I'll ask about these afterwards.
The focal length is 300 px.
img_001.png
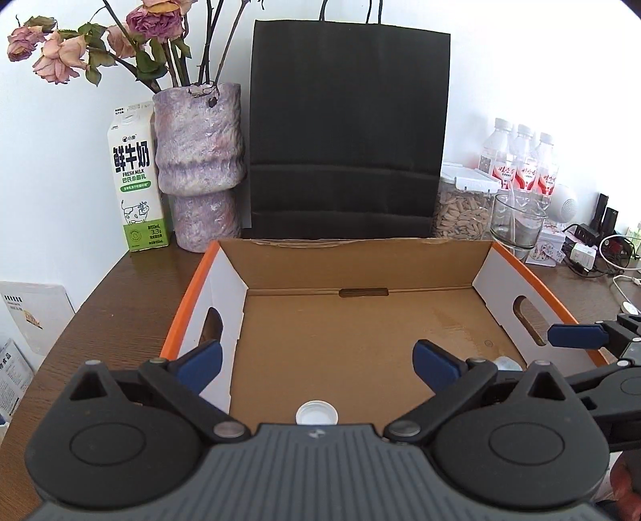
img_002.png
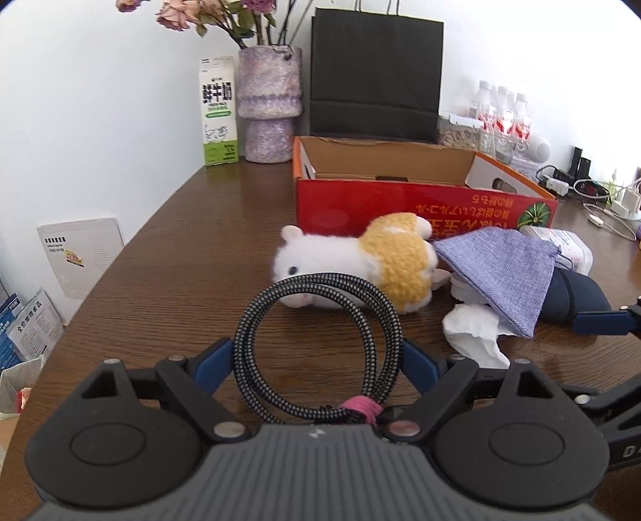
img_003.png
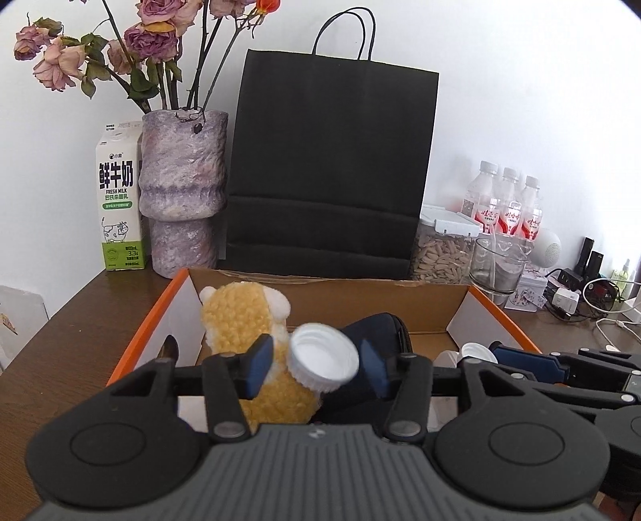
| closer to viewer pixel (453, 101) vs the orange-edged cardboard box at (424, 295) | the orange-edged cardboard box at (424, 295) |
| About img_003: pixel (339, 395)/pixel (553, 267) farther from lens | pixel (553, 267) |
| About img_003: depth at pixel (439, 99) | 423 mm |
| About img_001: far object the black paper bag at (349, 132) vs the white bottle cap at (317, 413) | the black paper bag |
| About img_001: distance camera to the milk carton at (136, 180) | 375 mm |
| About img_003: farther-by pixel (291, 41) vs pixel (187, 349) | 129 mm |
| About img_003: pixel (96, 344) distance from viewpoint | 253 mm |
